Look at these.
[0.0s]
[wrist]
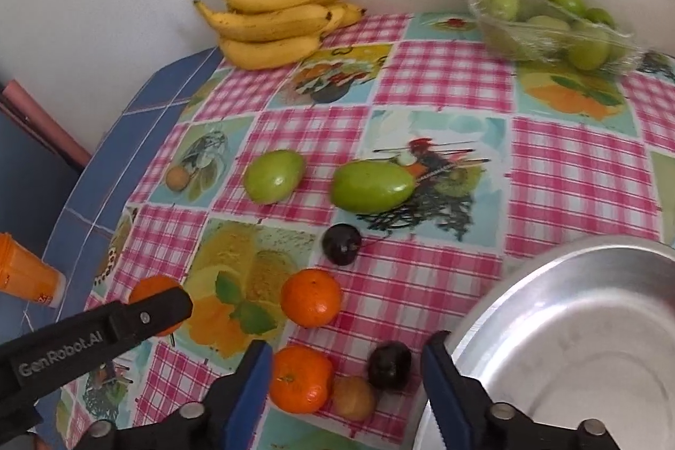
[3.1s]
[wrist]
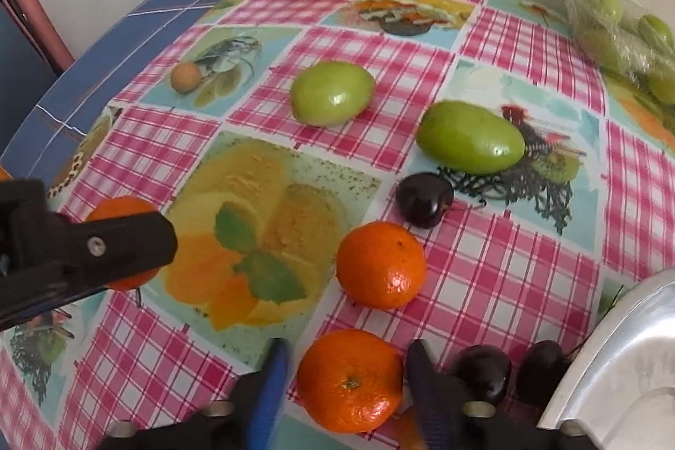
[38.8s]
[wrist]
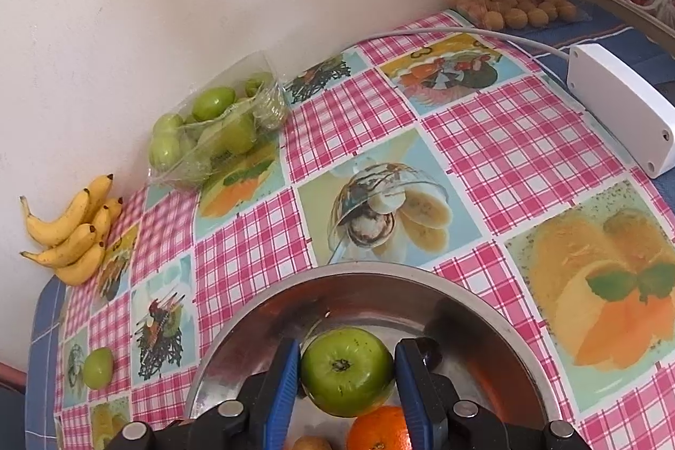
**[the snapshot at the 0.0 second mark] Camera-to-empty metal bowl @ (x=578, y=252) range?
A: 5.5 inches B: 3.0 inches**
A

